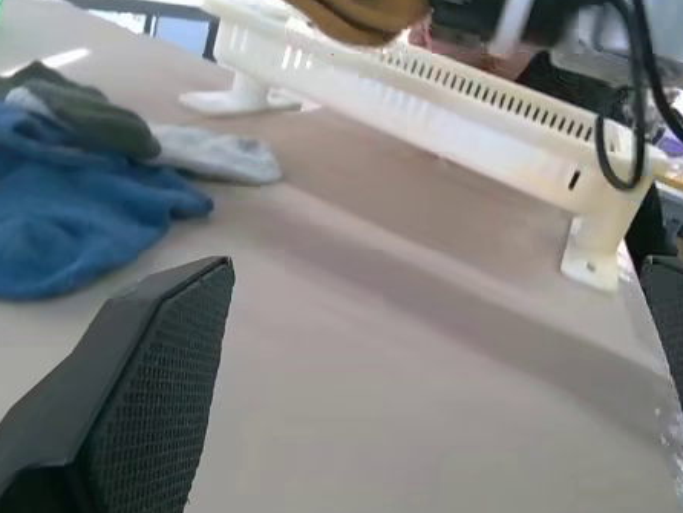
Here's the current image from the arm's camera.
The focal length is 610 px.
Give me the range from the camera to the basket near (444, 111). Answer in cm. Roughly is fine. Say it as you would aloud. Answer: Forty-one centimetres.
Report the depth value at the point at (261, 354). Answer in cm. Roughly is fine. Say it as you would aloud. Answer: Twenty-six centimetres.
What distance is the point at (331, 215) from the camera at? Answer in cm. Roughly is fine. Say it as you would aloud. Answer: Forty-two centimetres.
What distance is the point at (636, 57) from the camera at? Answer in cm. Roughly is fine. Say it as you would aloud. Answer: Twenty-eight centimetres.
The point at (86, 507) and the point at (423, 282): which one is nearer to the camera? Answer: The point at (86, 507).
